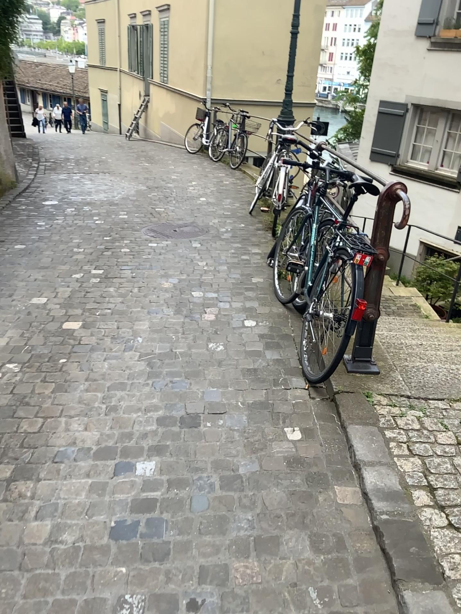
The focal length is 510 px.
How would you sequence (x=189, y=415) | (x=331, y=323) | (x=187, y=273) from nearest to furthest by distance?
(x=189, y=415) < (x=331, y=323) < (x=187, y=273)

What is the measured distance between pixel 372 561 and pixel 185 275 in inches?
111

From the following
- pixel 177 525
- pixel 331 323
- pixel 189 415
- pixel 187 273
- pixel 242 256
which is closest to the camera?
pixel 177 525

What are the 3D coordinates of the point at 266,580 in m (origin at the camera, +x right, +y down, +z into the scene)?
(0.11, 0.86, 1.55)

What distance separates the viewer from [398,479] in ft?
6.27

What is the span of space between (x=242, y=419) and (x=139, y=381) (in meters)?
0.61

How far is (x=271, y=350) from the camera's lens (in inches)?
116

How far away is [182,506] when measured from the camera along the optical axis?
1822 millimetres

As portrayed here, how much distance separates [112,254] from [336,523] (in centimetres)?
337

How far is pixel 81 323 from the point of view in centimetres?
323

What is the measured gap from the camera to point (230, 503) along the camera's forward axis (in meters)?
1.84

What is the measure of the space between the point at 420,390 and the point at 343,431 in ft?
1.75

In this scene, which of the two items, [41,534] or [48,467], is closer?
[41,534]

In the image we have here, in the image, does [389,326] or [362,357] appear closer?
[362,357]

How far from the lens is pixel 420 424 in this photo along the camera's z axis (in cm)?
223

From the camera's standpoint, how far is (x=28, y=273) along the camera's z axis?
4070 millimetres

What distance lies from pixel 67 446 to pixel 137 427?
30cm

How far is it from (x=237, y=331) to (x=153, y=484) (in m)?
1.40

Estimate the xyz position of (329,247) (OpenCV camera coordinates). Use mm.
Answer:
(508, -273, 2600)

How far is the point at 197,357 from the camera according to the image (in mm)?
2852

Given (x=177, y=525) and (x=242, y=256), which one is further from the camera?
(x=242, y=256)

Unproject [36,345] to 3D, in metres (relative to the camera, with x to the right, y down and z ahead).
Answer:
(-1.12, 0.26, 2.95)

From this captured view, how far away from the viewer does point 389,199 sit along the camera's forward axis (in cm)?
231
